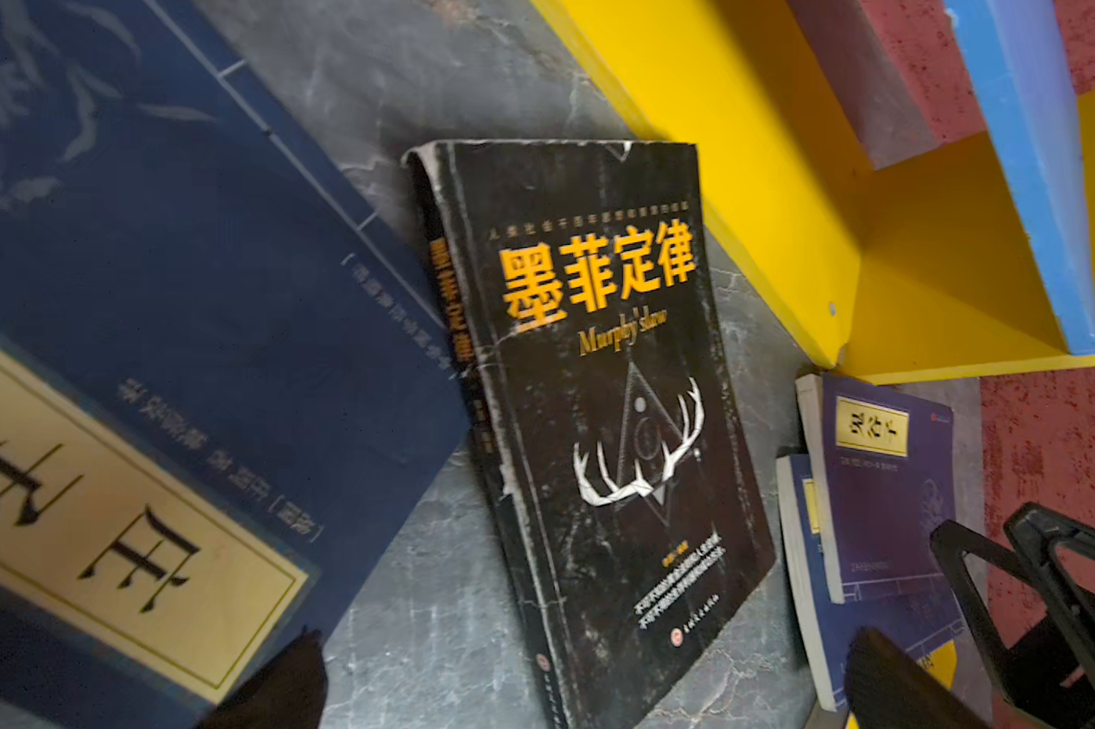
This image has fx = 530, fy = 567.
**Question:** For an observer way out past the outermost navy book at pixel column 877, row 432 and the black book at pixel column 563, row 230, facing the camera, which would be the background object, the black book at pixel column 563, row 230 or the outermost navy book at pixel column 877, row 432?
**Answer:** the black book

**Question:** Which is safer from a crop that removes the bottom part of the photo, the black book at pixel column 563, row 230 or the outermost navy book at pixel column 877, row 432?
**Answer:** the black book

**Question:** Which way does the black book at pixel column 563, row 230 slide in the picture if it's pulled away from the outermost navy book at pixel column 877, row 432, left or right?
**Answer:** left

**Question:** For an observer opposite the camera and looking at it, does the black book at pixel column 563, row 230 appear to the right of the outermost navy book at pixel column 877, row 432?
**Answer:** yes

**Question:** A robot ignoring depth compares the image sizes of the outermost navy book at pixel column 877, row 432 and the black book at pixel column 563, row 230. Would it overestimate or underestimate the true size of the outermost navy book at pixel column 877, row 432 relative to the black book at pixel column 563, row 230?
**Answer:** underestimate

